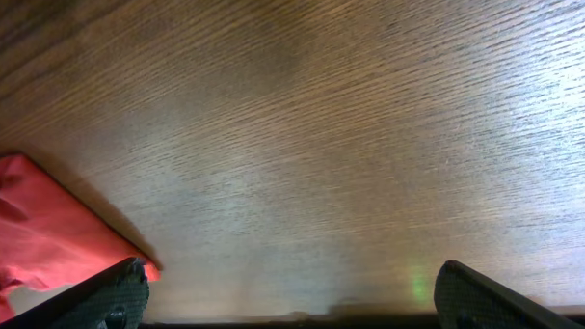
Operator: What's the z-distance of pixel column 496, row 205 from the camera? Answer in cm. Roughly is fine.
Robot: 18 cm.
Operator: Based on this photo, what's the distance between pixel column 477, row 5 and pixel column 270, row 232? Answer in cm. Roughly is fine.
Robot: 18 cm.
Operator: the camera and the shirt at column 43, row 228 less than 43 cm apart?
Robot: Yes.
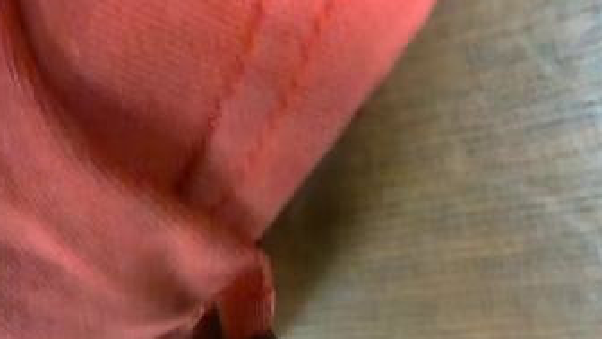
Operator: What's the z-distance of pixel column 386, row 327 from the camera? Answer in cm. Roughly is fine.
Robot: 9 cm.
Operator: Based on this photo, what's the distance between pixel column 425, row 255 and pixel column 94, row 101? Answer in cm. Roughly is fine.
Robot: 5 cm.
Operator: the camera and the stitched hem at column 280, row 108 less than 3 cm apart?
Robot: No.
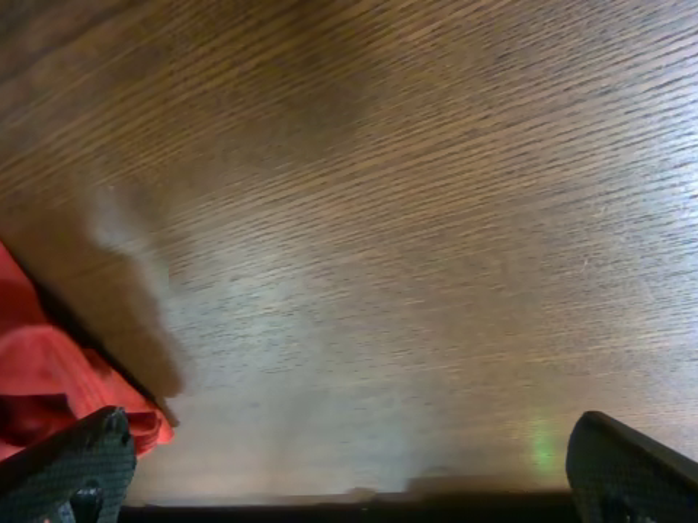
Operator: What's the z-distance of the brown wood-grain table at column 471, row 218 from the camera? Answer in cm. Roughly is fine.
Robot: 16 cm.
Operator: Based on this photo, what's the distance between pixel column 410, row 58 and the brown wood-grain table at column 471, row 218? Answer in cm. Roughly is fine.
Robot: 6 cm.
Operator: the camera and pixel column 290, row 132 less than 30 cm apart?
Robot: Yes.
